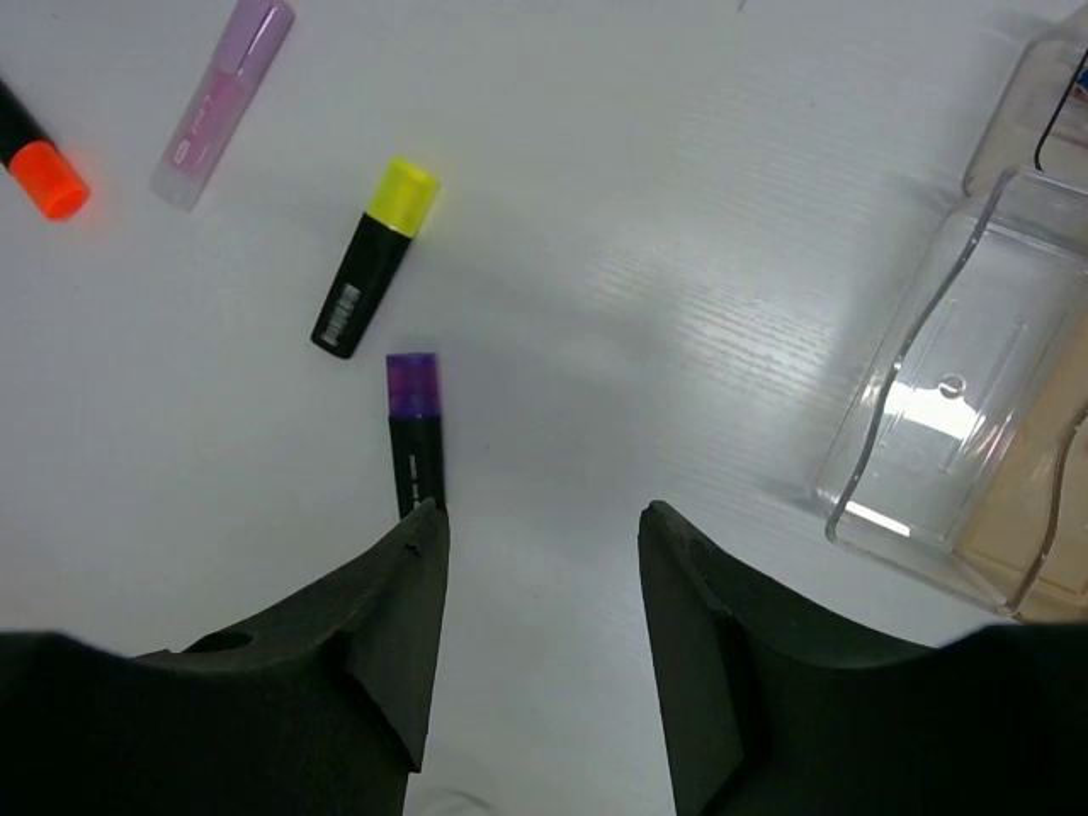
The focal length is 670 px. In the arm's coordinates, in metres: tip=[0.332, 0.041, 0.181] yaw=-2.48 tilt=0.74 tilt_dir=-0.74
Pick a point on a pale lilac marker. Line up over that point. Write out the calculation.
Pale lilac marker: pixel (216, 106)
Where the gripper would land: (606, 409)
Offset right in the image ≈ -0.195 m
Offset up in the image ≈ 0.155 m
Image right, in the arm's axes = (cos(yaw), sin(yaw)) = (cos(-2.48), sin(-2.48)) = (-0.789, -0.614)
Image up, in the arm's axes = (-sin(yaw), cos(yaw)) = (0.614, -0.789)
Move = offset right × image right + offset up × image up = -0.195 × (-0.789, -0.614) + 0.155 × (0.614, -0.789) = (0.249, -0.003) m
Target = tip + move = (0.332, 0.041) + (0.249, -0.003) = (0.581, 0.038) m
Distance to move = √(0.249² + (-0.003)²) = 0.249 m
Lined up already (within 0.02 m)? 0.249 ≥ 0.02, so no
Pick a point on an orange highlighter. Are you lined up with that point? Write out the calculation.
Orange highlighter: pixel (31, 157)
Where the gripper would land: (606, 409)
Offset right in the image ≈ -0.301 m
Offset up in the image ≈ 0.134 m
Image right, in the arm's axes = (cos(yaw), sin(yaw)) = (cos(-2.48), sin(-2.48)) = (-0.789, -0.614)
Image up, in the arm's axes = (-sin(yaw), cos(yaw)) = (0.614, -0.789)
Move = offset right × image right + offset up × image up = -0.301 × (-0.789, -0.614) + 0.134 × (0.614, -0.789) = (0.320, 0.079) m
Target = tip + move = (0.332, 0.041) + (0.320, 0.079) = (0.652, 0.120) m
Distance to move = √(0.320² + 0.079²) = 0.330 m
Lined up (within 0.02 m)? 0.330 ≥ 0.02, so no
